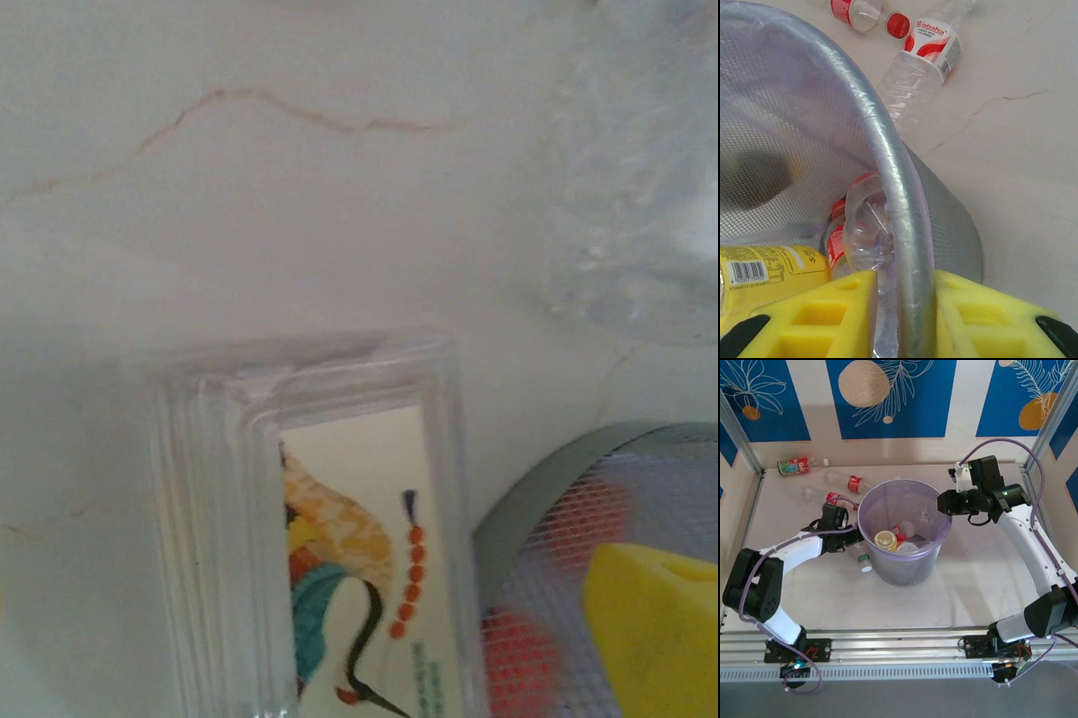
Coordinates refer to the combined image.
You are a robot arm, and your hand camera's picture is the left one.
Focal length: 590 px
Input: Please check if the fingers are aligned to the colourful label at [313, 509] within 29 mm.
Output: Yes.
